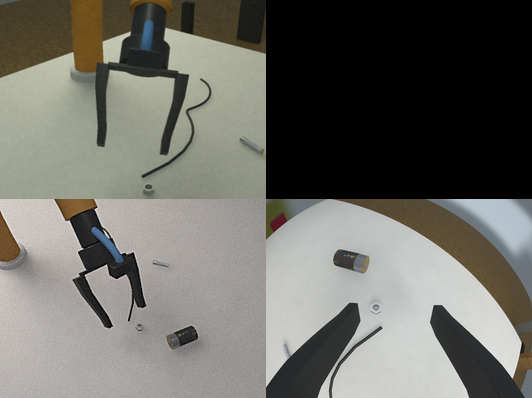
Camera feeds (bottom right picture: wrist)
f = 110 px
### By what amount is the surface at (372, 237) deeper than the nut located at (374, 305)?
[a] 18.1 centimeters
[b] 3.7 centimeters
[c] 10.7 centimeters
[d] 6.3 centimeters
d

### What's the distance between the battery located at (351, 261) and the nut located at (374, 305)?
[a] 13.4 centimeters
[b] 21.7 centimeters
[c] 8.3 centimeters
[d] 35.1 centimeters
c

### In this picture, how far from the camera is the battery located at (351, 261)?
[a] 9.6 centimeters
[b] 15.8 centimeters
b

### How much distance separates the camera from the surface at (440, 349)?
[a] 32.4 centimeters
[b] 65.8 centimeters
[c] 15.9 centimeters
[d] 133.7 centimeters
c

